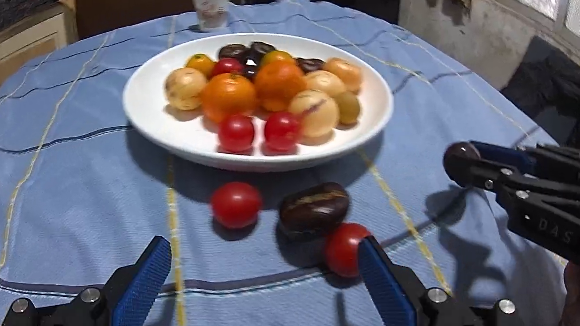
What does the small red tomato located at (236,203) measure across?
3.0 cm.
